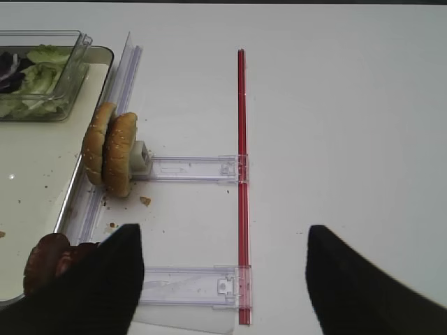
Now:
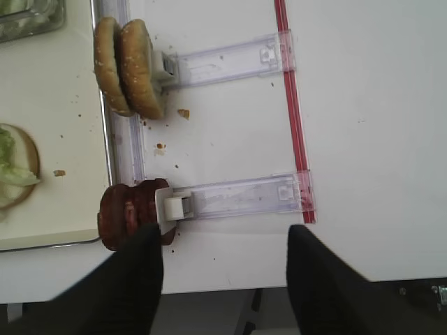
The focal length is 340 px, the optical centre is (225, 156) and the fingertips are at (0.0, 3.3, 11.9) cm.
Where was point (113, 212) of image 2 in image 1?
[49, 253]
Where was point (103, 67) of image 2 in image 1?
[95, 128]
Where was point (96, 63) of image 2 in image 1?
[89, 126]
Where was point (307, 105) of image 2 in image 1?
[255, 213]
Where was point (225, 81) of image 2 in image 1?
[189, 182]
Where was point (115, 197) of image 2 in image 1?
[56, 241]
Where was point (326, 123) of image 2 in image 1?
[269, 229]
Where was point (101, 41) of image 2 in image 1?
[101, 111]
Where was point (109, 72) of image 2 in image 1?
[98, 133]
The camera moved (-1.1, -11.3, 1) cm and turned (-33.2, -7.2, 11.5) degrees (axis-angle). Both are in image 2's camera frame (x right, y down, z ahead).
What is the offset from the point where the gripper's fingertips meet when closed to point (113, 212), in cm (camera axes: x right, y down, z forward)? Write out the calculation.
Match in image 1: (49, 253)
Lens distortion: small
With the camera's turn undone = (49, 253) rotated by (33.2, 7.2, -11.5) degrees = (105, 79)
Disparity in y = 79 - 212 = -133 px
Pixels from centre = 79 - 156 = -77 px
Depth = (focal length * move down - pixels from centre * move ahead) / disparity = (340 * (-11.3) - (-77) * 1) / (-133) = (-3842 - (-77)) / (-133) = -3765 / (-133) = 28.3 cm
Right of the camera = (x - centre x) * depth / focal length = (113 - 225) * 28.3 / 340 = -9.3 cm
Down from the camera = (y - centre y) * depth / focal length = (212 - 156) * 28.3 / 340 = 4.7 cm
Offset = (right, down, depth) - fingertips = (-9.3, 4.7, 28.3) - (0.0, 3.3, 11.9) = (-9.3, 1.4, 16.4) cm
Between the fingers? no
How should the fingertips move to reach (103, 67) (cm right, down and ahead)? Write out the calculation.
Match in image 1: (95, 128)
Lens distortion: small
With the camera's turn undone = (95, 128) rotated by (33.2, 7.2, -11.5) degrees = (94, -69)
Disparity in y = -69 - 67 = -136 px
Pixels from centre = -69 - 156 = -225 px
Depth = (focal length * move down - pixels from centre * move ahead) / disparity = (340 * (-11.3) - (-225) * 1) / (-136) = (-3842 - (-225)) / (-136) = -3617 / (-136) = 26.6 cm
Right of the camera = (x - centre x) * depth / focal length = (103 - 225) * 26.6 / 340 = -9.5 cm
Down from the camera = (y - centre y) * depth / focal length = (67 - 156) * 26.6 / 340 = -7.0 cm
Offset = (right, down, depth) - fingertips = (-9.5, -7.0, 26.6) - (0.0, 3.3, 11.9) = (-9.5, -10.3, 14.7) cm
Between the fingers? no
